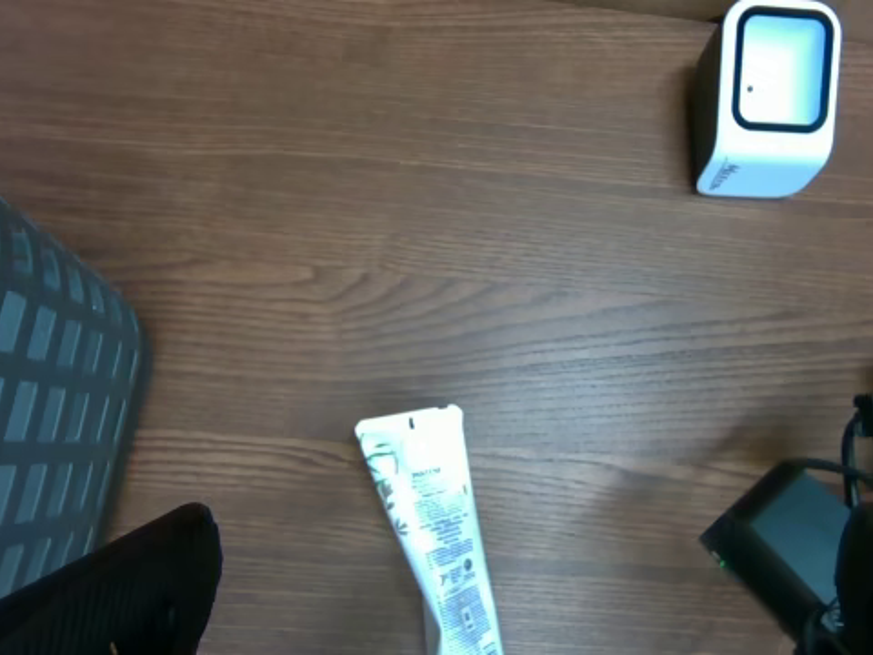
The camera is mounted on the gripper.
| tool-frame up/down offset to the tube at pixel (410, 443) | 16.4cm down |
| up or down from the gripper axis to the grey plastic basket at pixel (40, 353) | Down |
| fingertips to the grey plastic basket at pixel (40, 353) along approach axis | 16.4cm |
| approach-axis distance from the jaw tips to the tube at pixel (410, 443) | 24.2cm |
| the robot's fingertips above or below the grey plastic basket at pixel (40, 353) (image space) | Below |
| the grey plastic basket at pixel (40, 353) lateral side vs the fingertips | Left |
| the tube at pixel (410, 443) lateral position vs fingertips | 7.1cm left |
